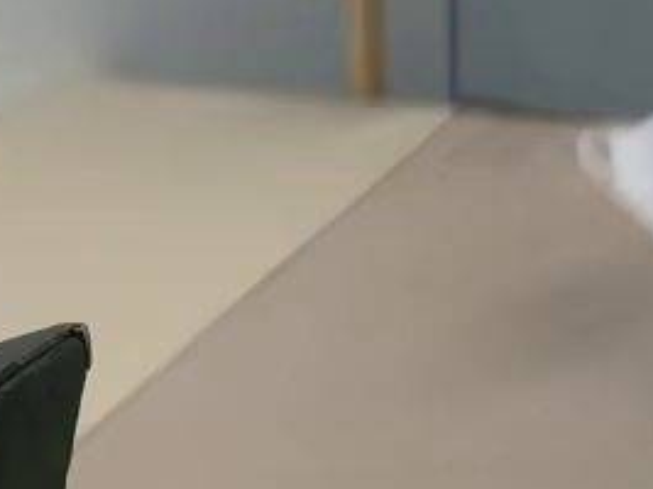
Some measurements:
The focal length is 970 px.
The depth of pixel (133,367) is 0.474 metres.
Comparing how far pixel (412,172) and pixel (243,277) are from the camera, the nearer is pixel (243,277).
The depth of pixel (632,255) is 0.555 metres.
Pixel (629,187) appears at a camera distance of 0.637 metres.
